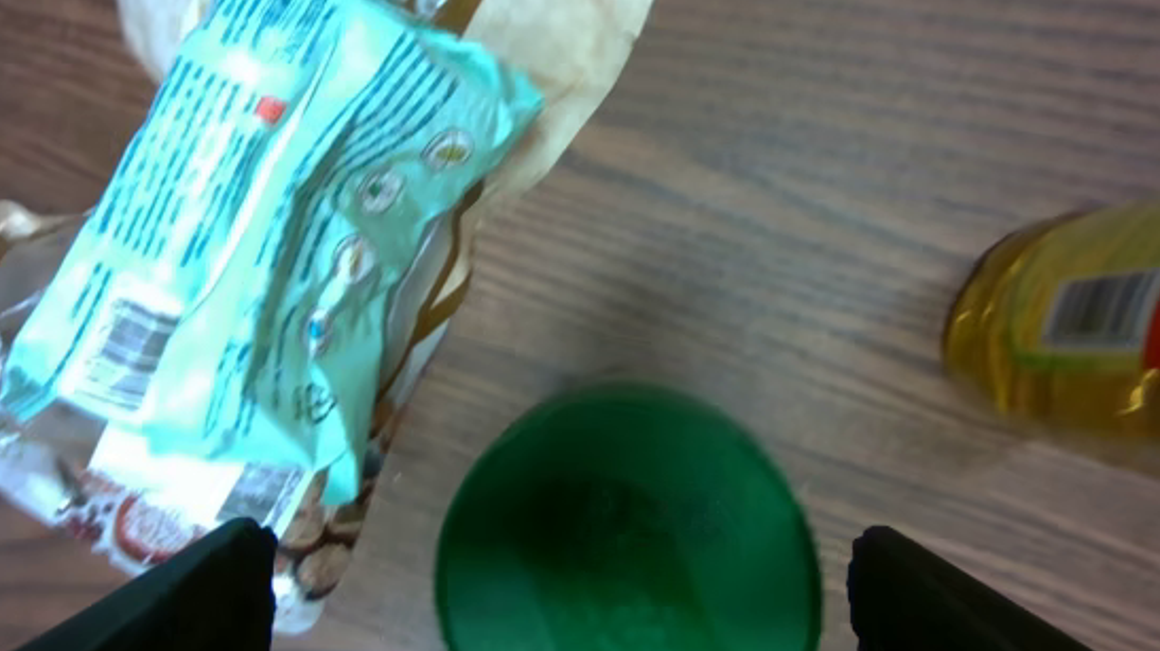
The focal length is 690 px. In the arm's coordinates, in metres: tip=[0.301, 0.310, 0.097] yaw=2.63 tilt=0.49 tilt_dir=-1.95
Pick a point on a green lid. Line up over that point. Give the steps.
Green lid: pixel (628, 565)
Where the gripper would land: (584, 525)
Gap right in the picture ≈ 0.007 m
Gap up in the picture ≈ -0.006 m
Picture right, in the arm's axes = (cos(yaw), sin(yaw)) = (cos(2.63), sin(2.63)) = (-0.872, 0.490)
Picture up, in the arm's axes = (-sin(yaw), cos(yaw)) = (-0.490, -0.872)
Move = gap right * picture right + gap up * picture up = 0.007 * (-0.872, 0.490) + (-0.006) * (-0.490, -0.872) = (-0.003, 0.009) m
New position = tip + move = (0.301, 0.310) + (-0.003, 0.009) = (0.298, 0.319) m
Length of the move = sqrt((-0.003)^2 + 0.009^2) = 0.009 m
Lined up to begin with (within 0.02 m)? 0.009 < 0.02, so yes
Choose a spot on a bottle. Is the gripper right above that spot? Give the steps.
Bottle: pixel (1103, 323)
Where the gripper would land: (584, 525)
Gap right in the picture ≈ 0.096 m
Gap up in the picture ≈ 0.035 m
Picture right, in the arm's axes = (cos(yaw), sin(yaw)) = (cos(2.63), sin(2.63)) = (-0.872, 0.490)
Picture up, in the arm's axes = (-sin(yaw), cos(yaw)) = (-0.490, -0.872)
Move = gap right * picture right + gap up * picture up = 0.096 * (-0.872, 0.490) + 0.035 * (-0.490, -0.872) = (-0.101, 0.017) m
New position = tip + move = (0.301, 0.310) + (-0.101, 0.017) = (0.200, 0.327) m
Length of the move = sqrt((-0.101)^2 + 0.017^2) = 0.102 m
Lined up (within 0.02 m)? 0.102 >= 0.02, so no
